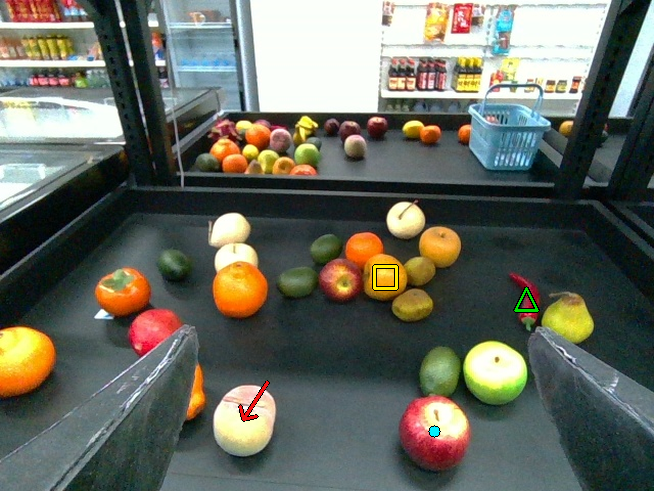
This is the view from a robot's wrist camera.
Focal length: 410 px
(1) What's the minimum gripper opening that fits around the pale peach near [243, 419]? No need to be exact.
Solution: around 0.08 metres
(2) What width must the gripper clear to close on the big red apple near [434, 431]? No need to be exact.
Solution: around 0.08 metres
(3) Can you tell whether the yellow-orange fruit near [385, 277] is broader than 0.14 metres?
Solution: nope
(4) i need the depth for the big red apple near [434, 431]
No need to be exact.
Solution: around 0.48 metres
